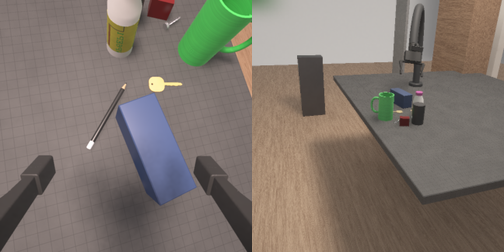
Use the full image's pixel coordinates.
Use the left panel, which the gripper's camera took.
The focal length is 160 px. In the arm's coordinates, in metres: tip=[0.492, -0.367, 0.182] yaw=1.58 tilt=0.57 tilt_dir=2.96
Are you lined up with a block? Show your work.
Block: pixel (154, 149)
Spot straight below the gripper: (113, 159)
Offset right in the picture ≈ 0.045 m
Offset up in the picture ≈ 0.014 m
Picture right, in the arm's axes = (cos(yaw), sin(yaw)) = (cos(1.58), sin(1.58)) = (-0.009, 1.000)
Picture up, in the arm's axes = (-sin(yaw), cos(yaw)) = (-1.000, -0.009)
Move = offset right × picture right + offset up × picture up = 0.045 × (-0.009, 1.000) + 0.014 × (-1.000, -0.009) = (-0.014, 0.045) m
Target = tip + move = (0.492, -0.367) + (-0.014, 0.045) = (0.478, -0.322) m
Length of the move = √((-0.014)² + 0.045²) = 0.047 m
Lined up (within 0.02 m)? 0.047 ≥ 0.02, so no
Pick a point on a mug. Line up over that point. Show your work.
Mug: pixel (215, 30)
Spot straight below the gripper: (113, 159)
Offset right in the picture ≈ 0.134 m
Offset up in the picture ≈ 0.177 m
Picture right, in the arm's axes = (cos(yaw), sin(yaw)) = (cos(1.58), sin(1.58)) = (-0.009, 1.000)
Picture up, in the arm's axes = (-sin(yaw), cos(yaw)) = (-1.000, -0.009)
Move = offset right × picture right + offset up × picture up = 0.134 × (-0.009, 1.000) + 0.177 × (-1.000, -0.009) = (-0.178, 0.132) m
Target = tip + move = (0.492, -0.367) + (-0.178, 0.132) = (0.314, -0.235) m
Length of the move = √((-0.178)² + 0.132²) = 0.222 m
Lined up before the move (within 0.02 m)? 0.222 ≥ 0.02, so no
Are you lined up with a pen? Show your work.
Pen: pixel (106, 117)
Spot straight below the gripper: (113, 159)
Offset right in the picture ≈ -0.012 m
Offset up in the picture ≈ 0.066 m
Picture right, in the arm's axes = (cos(yaw), sin(yaw)) = (cos(1.58), sin(1.58)) = (-0.009, 1.000)
Picture up, in the arm's axes = (-sin(yaw), cos(yaw)) = (-1.000, -0.009)
Move = offset right × picture right + offset up × picture up = -0.012 × (-0.009, 1.000) + 0.066 × (-1.000, -0.009) = (-0.066, -0.013) m
Target = tip + move = (0.492, -0.367) + (-0.066, -0.013) = (0.426, -0.380) m
Length of the move = √((-0.066)² + (-0.013)²) = 0.067 m
Lined up (within 0.02 m)? 0.067 ≥ 0.02, so no
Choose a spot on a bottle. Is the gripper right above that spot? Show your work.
Bottle: pixel (122, 26)
Spot straight below the gripper: (113, 159)
Offset right in the picture ≈ 0.006 m
Offset up in the picture ≈ 0.178 m
Picture right, in the arm's axes = (cos(yaw), sin(yaw)) = (cos(1.58), sin(1.58)) = (-0.009, 1.000)
Picture up, in the arm's axes = (-sin(yaw), cos(yaw)) = (-1.000, -0.009)
Move = offset right × picture right + offset up × picture up = 0.006 × (-0.009, 1.000) + 0.178 × (-1.000, -0.009) = (-0.178, 0.004) m
Target = tip + move = (0.492, -0.367) + (-0.178, 0.004) = (0.314, -0.363) m
Length of the move = √((-0.178)² + 0.004²) = 0.178 m
Lined up (within 0.02 m)? 0.178 ≥ 0.02, so no
